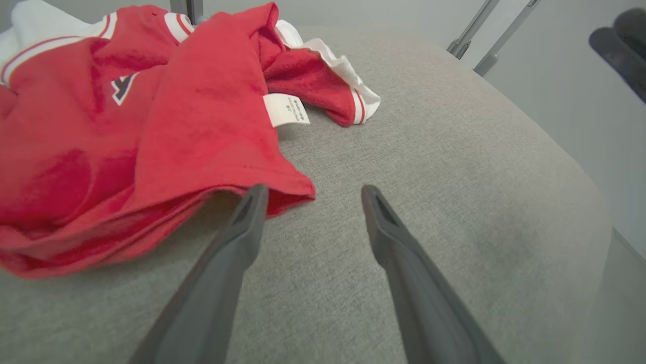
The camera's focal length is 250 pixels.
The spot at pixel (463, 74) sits 39.2 centimetres from the camera.
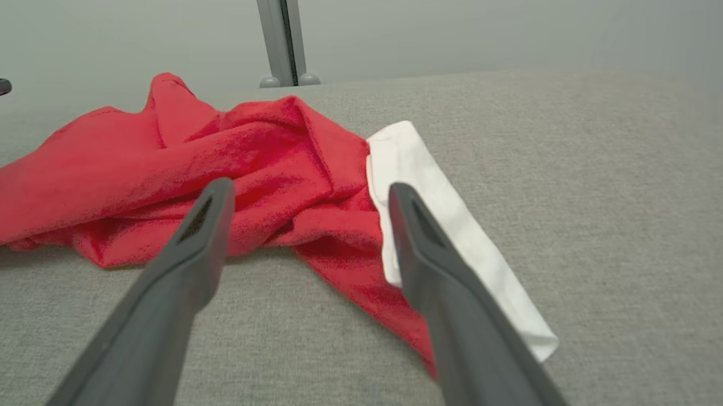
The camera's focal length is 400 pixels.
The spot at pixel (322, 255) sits 19.8 centimetres from the camera.
